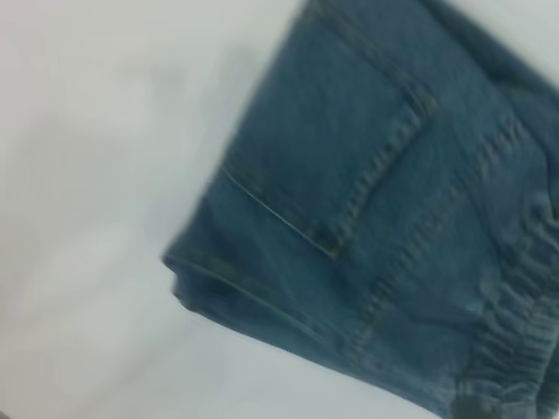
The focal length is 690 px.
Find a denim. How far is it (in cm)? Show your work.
Position in the image: (416, 221)
Edge pixels: (343, 373), (516, 59)
Span in the image = √((516 − 343)² + (373 − 59)²) = 359 px
True span ≈ 22.7 cm
Depth = focal length × true span / span in the image = 690 × 22.7 / 359 = 43.6 cm
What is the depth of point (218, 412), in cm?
48.3
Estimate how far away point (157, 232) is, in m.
0.495
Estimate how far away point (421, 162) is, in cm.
44.1
